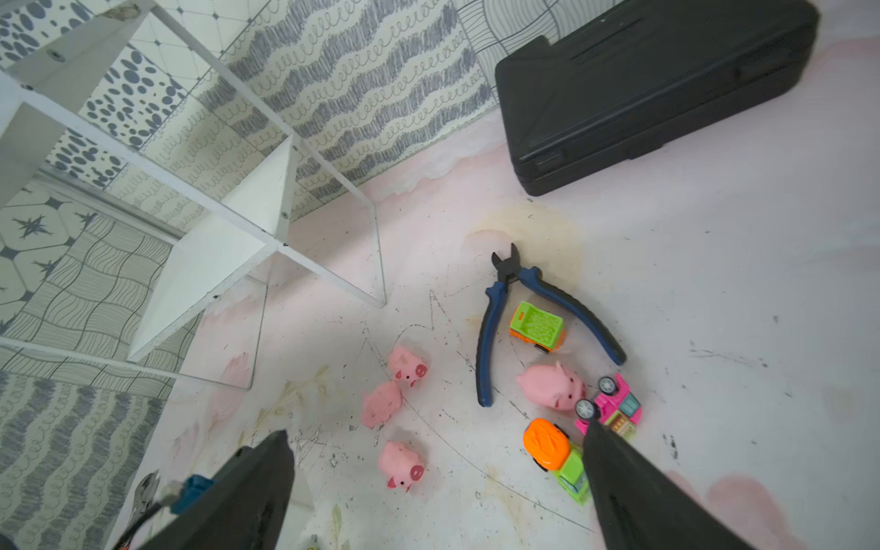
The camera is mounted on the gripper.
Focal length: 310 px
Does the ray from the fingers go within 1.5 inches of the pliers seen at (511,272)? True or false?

false

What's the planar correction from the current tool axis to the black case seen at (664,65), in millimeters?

194 millimeters right, then 116 millimeters up

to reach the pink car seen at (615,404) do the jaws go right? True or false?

true

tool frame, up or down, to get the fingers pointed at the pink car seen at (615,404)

down

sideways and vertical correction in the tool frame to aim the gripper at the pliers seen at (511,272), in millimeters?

74 millimeters right, then 52 millimeters down

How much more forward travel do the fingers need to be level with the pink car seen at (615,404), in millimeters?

87 millimeters

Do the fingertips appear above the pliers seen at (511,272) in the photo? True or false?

false

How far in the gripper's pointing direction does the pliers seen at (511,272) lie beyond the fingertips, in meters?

0.213 meters

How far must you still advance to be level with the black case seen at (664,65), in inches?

9.7 inches

